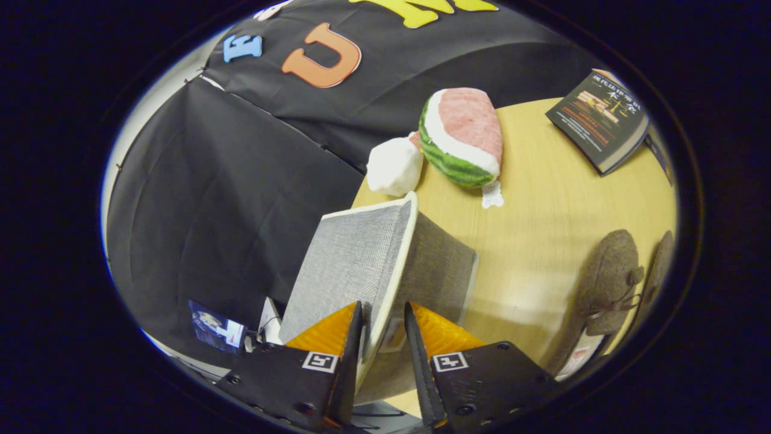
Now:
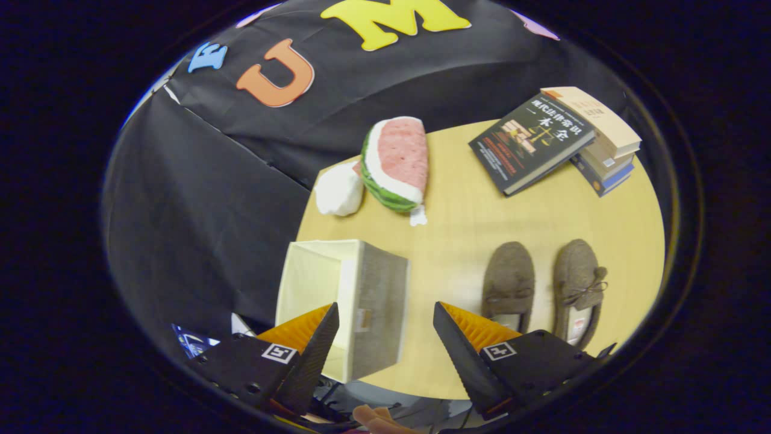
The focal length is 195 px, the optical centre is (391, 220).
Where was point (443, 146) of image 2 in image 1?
[514, 120]
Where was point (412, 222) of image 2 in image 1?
[484, 203]
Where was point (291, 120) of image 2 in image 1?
[343, 100]
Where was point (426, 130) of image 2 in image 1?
[493, 103]
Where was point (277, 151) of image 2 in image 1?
[330, 133]
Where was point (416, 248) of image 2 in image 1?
[490, 237]
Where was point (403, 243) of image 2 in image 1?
[473, 231]
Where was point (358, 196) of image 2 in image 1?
[416, 172]
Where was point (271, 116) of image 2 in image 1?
[322, 96]
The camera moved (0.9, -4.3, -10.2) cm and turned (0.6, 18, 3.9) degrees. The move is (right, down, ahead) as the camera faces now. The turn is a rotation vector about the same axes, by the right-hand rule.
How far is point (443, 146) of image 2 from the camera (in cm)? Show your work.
Match in image 1: (514, 120)
Lens distortion: too large to triangulate
Estimated depth ~ 51.5 cm
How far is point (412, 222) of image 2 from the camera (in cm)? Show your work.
Match in image 1: (484, 203)
Lens distortion: too large to triangulate
Estimated depth ~ 44.3 cm
